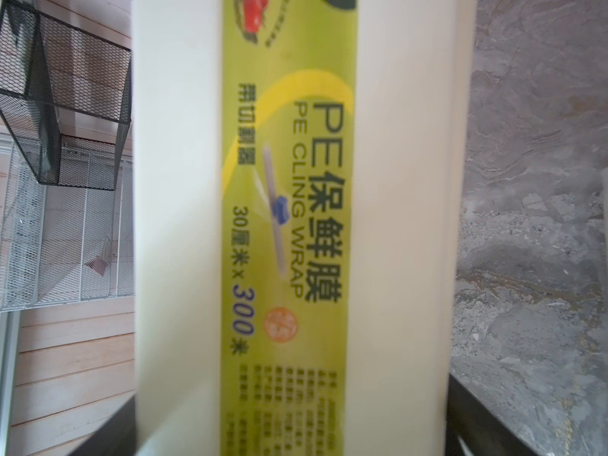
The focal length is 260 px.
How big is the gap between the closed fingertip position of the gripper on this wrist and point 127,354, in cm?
80.4

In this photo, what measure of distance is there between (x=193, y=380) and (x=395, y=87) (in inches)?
3.12

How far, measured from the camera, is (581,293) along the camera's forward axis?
0.193 metres

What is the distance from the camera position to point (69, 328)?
24.40 inches

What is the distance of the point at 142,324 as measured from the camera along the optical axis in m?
0.062

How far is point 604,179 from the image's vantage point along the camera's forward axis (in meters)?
0.186

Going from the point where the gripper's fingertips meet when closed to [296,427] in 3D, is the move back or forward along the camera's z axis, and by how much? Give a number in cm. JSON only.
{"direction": "back", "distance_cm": 3.4}

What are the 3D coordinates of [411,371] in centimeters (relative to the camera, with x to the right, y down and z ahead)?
(2.5, 3.2, 6.1)

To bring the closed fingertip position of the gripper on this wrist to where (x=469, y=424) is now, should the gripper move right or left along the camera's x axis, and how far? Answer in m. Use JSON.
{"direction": "right", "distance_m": 0.035}

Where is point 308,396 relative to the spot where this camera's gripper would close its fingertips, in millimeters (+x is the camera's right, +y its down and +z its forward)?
(1, -12, -34)

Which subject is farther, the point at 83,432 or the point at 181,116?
the point at 83,432

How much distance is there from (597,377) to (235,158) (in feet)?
0.939

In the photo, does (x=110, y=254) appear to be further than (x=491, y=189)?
Yes

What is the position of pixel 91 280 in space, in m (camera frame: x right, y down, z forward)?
(-0.512, 0.118, 0.613)

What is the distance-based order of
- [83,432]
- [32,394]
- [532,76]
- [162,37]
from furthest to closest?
[83,432] > [32,394] > [532,76] > [162,37]

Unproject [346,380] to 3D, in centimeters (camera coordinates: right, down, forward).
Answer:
(1.0, 3.4, 6.1)

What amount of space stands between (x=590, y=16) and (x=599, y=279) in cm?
18.2

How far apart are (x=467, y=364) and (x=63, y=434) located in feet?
2.844

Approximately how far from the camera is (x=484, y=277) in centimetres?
24.2

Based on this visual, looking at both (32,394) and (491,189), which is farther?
(32,394)

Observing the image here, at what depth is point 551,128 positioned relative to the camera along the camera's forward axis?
0.207m

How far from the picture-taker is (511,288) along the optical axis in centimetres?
22.6

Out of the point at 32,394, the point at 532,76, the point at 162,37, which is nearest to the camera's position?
the point at 162,37

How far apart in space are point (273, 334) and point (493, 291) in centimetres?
25.4

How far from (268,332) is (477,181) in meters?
0.265

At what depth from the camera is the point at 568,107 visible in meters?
0.200

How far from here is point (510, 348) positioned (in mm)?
226
